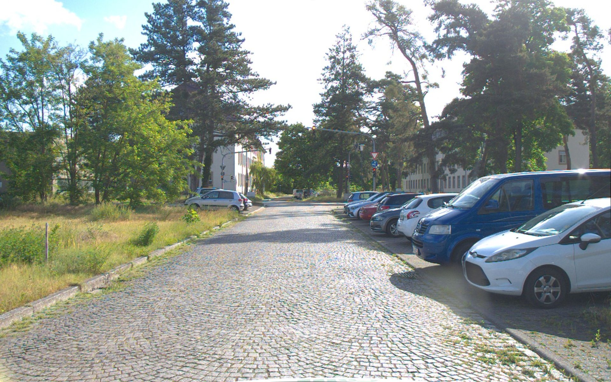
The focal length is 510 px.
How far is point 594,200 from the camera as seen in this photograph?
26.5ft

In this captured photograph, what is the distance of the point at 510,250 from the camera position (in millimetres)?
7437

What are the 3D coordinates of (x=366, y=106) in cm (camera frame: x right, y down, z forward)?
(858, -1182, 7857)

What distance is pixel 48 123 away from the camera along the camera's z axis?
104 feet

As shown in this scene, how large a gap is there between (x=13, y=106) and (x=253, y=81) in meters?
26.1

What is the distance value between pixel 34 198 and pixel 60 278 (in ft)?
85.3

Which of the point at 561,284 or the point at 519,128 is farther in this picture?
the point at 519,128

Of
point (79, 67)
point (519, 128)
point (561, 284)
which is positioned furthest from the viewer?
point (519, 128)

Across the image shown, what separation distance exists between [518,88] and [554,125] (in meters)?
9.96

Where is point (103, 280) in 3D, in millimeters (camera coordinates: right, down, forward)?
(-3725, 1588, 9252)

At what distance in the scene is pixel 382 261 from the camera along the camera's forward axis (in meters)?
11.8

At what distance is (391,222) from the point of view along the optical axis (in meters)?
18.1

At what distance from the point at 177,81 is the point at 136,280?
43.7m

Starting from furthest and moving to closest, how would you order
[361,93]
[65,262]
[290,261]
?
[361,93], [290,261], [65,262]

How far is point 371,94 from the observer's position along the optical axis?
2853 inches

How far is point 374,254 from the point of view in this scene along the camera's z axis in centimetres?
1303

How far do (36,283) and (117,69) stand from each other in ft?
82.6

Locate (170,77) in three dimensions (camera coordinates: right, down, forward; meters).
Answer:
(-14.03, -10.50, 51.31)

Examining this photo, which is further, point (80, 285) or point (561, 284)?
point (80, 285)

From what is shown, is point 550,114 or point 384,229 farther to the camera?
point 550,114

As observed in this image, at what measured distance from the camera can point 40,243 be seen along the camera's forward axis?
9.83m

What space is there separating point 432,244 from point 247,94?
152 feet

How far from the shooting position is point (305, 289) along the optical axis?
8130mm
